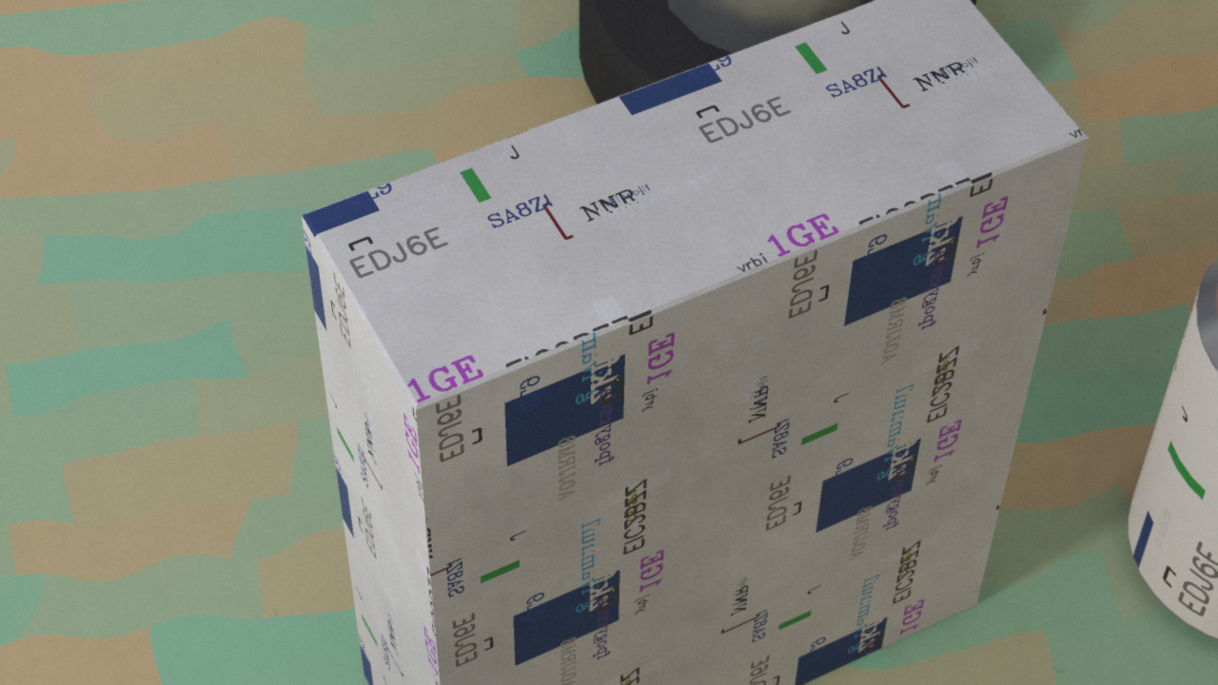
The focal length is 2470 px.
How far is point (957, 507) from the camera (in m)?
0.66
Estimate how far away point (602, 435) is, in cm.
54.6
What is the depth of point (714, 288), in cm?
52.5
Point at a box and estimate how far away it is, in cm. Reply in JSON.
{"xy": [697, 363], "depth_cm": 54.3}
